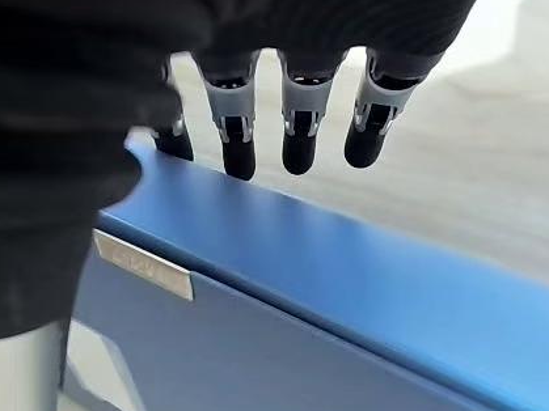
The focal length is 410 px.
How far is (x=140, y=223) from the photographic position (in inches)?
4.44

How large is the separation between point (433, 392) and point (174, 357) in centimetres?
7.7

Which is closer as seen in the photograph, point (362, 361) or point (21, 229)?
point (21, 229)

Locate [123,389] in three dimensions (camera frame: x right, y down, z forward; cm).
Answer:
(-7.3, 8.9, 18.5)

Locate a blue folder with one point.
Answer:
(383, 354)

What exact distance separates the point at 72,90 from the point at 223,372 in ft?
0.303

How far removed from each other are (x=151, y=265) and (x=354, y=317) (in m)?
0.055

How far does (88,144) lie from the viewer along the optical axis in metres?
0.063

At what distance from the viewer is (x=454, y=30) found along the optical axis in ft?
0.309

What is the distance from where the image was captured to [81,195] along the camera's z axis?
0.211 ft

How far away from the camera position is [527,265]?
218 millimetres

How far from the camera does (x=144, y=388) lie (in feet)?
0.541

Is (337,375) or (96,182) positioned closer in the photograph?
(96,182)

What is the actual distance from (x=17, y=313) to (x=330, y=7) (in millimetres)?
77

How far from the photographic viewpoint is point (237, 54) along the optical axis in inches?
4.05

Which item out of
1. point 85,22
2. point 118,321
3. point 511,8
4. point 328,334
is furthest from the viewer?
point 511,8

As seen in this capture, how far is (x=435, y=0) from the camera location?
0.266 feet

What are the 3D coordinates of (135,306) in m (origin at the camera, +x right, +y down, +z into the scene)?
(-0.044, 0.032, 0.123)
